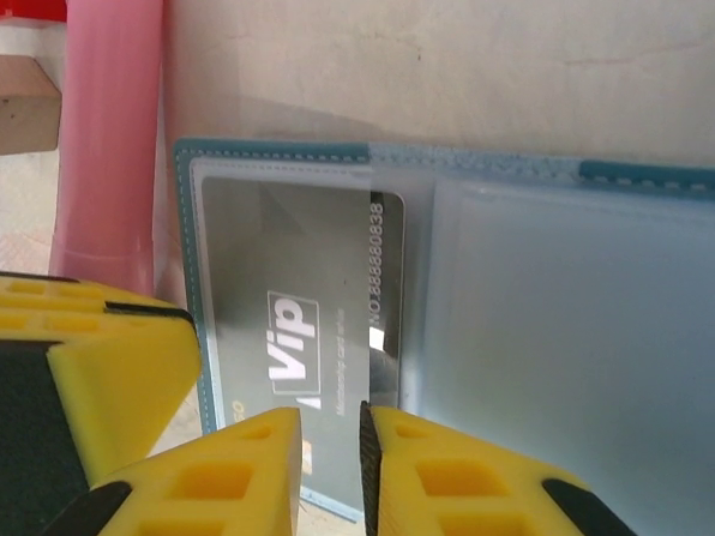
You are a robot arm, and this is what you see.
How far to the side of the end effector does the small wooden cube lie in inches? Count left as positive. +5.0
How far to the side of the end effector does the grey credit card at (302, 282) lie in inches? Count left as positive. +0.3
Tell me whether the hand should shift up or down, as the wrist camera sees it, to point at the grey credit card. up
how far forward along the gripper's axis is the grey credit card relative to the finger tips
Answer in inches. 1.1
Is the small wooden cube higher or lower than the gripper's aim point in the wrist camera, and by what distance in inches? Positive means down. -1.8
